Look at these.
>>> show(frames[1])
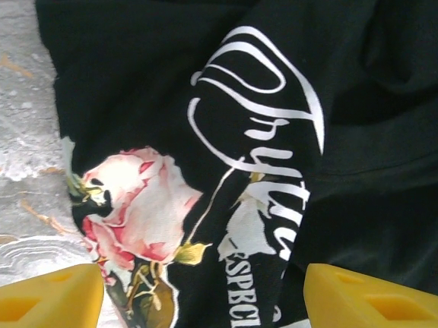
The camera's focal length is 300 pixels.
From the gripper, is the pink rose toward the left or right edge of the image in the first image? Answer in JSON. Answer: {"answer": "left"}
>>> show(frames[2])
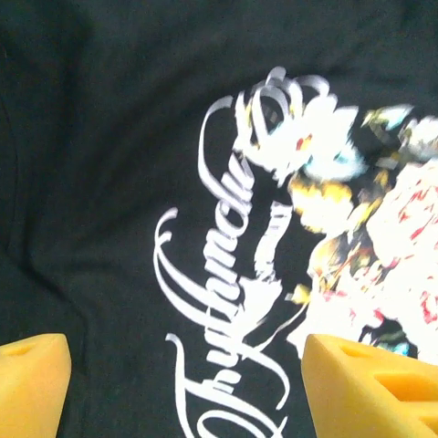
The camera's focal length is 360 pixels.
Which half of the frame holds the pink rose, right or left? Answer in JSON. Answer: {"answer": "right"}
